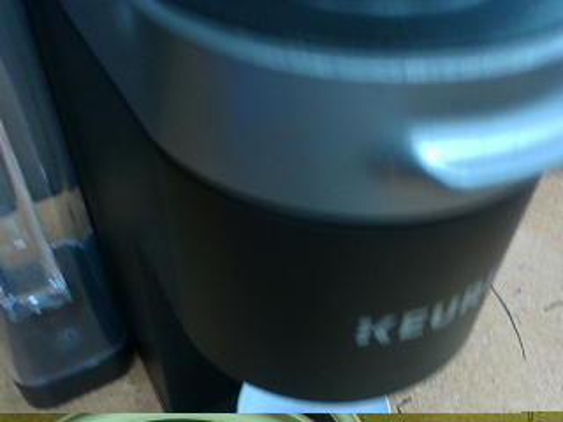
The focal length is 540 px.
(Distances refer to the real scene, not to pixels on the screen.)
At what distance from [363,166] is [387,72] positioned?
0.018 metres

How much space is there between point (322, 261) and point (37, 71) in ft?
0.584

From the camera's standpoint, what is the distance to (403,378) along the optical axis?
0.163 m

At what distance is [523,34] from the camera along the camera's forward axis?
0.102 metres

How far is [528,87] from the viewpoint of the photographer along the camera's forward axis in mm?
99

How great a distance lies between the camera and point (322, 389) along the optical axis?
0.162m

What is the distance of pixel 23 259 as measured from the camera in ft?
0.746

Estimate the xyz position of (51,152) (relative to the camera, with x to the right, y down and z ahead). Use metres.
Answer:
(-0.116, -0.029, 0.265)

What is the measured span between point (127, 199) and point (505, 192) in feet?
0.433

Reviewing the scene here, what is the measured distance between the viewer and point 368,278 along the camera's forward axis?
12.8 centimetres

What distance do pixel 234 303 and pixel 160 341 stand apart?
0.142 metres

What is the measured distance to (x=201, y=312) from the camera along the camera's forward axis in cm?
16.5

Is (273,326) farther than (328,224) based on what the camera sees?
Yes

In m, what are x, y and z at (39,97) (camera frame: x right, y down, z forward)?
(-0.112, -0.051, 0.243)

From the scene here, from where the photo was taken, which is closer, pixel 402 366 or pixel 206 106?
pixel 206 106

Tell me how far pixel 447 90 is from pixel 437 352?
0.306 feet

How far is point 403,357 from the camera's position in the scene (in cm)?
15.5

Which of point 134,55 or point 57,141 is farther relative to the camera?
point 57,141

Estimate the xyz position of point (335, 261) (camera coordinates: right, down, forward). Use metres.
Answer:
(0.010, 0.012, 0.124)

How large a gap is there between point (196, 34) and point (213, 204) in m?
0.040

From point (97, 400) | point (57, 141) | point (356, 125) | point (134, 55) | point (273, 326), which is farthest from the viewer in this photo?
point (97, 400)

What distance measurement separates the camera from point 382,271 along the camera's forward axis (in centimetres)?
12.6

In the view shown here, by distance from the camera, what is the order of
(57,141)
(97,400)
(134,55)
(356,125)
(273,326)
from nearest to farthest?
(356,125), (134,55), (273,326), (57,141), (97,400)
